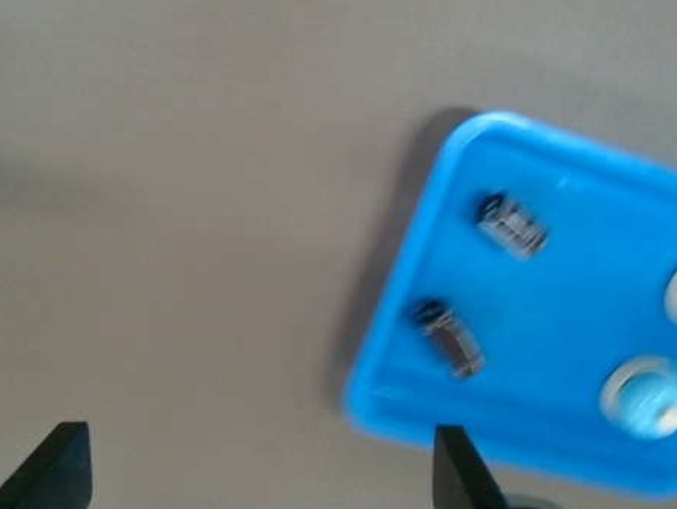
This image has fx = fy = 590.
Pixel column 381, row 332 and pixel column 340, row 494 differ in depth, and the closer of them is pixel column 381, row 332.
A straight line from pixel column 585, row 134 to pixel column 336, row 362 would be 0.259 meters long.
From where the picture was taken, pixel column 579, row 238 is about 0.469 meters away.
The segment joining pixel column 381, row 332 and pixel column 548, row 410 has a length of 0.188 meters.
